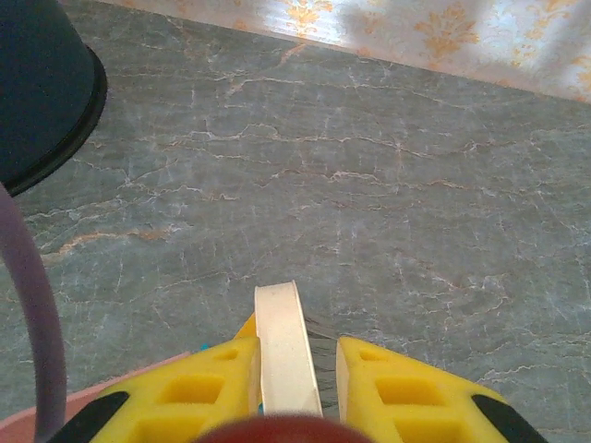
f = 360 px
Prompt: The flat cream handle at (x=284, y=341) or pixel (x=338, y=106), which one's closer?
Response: The flat cream handle at (x=284, y=341)

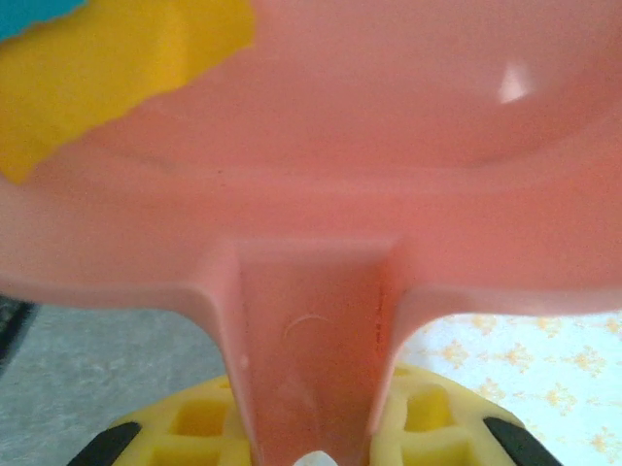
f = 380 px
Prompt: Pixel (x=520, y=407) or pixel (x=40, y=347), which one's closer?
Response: Pixel (x=40, y=347)

